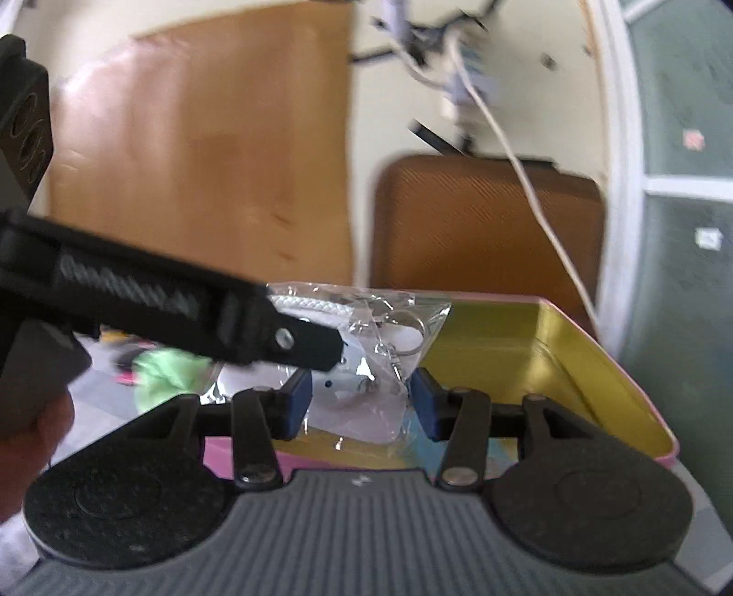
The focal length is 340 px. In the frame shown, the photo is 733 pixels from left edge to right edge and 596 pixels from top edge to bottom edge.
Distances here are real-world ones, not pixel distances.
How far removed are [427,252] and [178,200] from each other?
0.427 metres

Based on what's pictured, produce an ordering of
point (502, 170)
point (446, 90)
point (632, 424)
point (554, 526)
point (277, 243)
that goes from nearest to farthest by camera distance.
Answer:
1. point (554, 526)
2. point (632, 424)
3. point (446, 90)
4. point (502, 170)
5. point (277, 243)

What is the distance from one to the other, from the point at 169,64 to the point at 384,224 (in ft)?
1.576

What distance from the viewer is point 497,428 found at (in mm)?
83

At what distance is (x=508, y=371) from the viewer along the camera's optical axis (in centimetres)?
37.7

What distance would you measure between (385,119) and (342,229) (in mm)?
180

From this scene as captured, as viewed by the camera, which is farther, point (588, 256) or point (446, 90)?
point (588, 256)

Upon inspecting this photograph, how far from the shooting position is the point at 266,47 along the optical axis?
1.340ft

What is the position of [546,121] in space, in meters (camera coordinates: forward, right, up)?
(0.416, 0.292, 0.269)

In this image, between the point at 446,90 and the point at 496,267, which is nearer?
the point at 446,90

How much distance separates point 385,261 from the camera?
0.486 m

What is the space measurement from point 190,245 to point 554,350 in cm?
58.7

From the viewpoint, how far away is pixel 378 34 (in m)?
0.404

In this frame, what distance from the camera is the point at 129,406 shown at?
0.893 feet

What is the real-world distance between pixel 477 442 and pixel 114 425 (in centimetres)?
32.9

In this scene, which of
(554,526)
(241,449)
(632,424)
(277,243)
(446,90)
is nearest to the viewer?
(554,526)

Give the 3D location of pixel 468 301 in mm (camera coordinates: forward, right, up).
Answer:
(423, 141, -12)

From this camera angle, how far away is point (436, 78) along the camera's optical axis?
0.414 m

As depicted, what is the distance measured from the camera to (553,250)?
0.444 meters

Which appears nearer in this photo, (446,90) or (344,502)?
(344,502)

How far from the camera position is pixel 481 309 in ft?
1.383

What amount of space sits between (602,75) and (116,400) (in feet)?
2.716

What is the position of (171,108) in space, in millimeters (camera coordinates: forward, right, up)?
(447, -327, 318)
